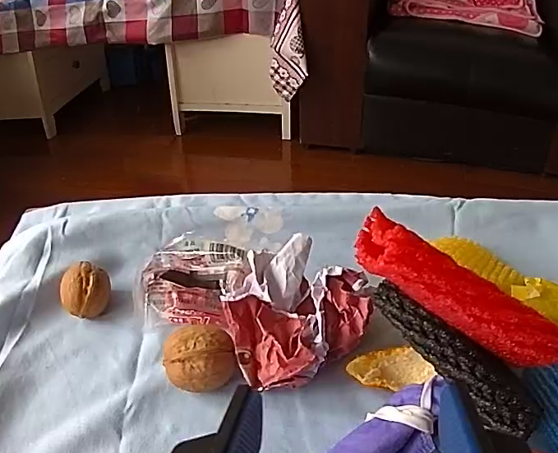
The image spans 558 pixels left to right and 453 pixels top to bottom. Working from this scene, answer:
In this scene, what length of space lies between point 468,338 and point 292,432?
0.10 metres

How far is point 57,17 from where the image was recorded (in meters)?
1.39

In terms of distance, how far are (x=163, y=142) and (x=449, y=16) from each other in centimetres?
96.1

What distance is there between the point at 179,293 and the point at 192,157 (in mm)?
1248

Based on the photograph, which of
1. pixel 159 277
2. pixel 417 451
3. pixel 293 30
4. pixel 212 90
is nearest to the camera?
pixel 417 451

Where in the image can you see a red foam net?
(455, 291)

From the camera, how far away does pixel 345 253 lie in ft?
1.13

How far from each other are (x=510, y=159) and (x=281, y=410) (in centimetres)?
128.0

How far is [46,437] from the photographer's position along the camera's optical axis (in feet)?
0.78

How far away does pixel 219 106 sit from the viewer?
5.109ft

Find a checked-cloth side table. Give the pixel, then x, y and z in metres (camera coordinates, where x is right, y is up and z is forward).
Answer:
[126, 3], at (-0.452, 0.641, 1.318)

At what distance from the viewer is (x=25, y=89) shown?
1593mm

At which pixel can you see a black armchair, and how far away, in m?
(463, 44), 1.219 m

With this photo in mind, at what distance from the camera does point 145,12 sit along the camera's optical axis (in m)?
1.32

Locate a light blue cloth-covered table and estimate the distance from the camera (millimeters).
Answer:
[85,449], 234 millimeters

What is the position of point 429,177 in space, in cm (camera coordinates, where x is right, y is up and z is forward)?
(40.8, 13.7, 134.0)

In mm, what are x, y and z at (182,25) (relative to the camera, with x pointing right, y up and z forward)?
(-284, 569, 1341)

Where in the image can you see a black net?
[455,362]

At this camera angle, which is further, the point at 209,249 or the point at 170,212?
the point at 170,212

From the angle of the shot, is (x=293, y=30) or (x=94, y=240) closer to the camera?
(x=94, y=240)

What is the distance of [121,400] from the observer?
0.26m

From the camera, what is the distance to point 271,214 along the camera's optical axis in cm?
35.8
